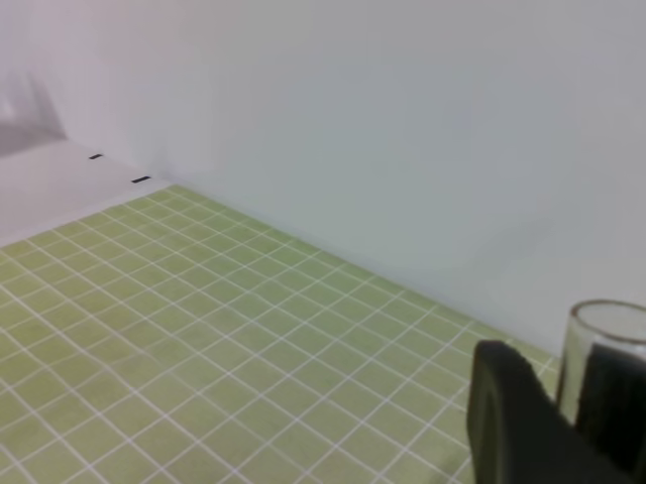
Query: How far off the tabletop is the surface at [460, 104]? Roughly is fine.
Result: 24 cm
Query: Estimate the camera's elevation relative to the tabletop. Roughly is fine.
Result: 42 cm
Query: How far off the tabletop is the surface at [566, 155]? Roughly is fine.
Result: 22 cm
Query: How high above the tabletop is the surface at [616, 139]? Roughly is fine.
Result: 24 cm
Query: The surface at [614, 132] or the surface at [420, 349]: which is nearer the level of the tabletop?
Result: the surface at [420, 349]
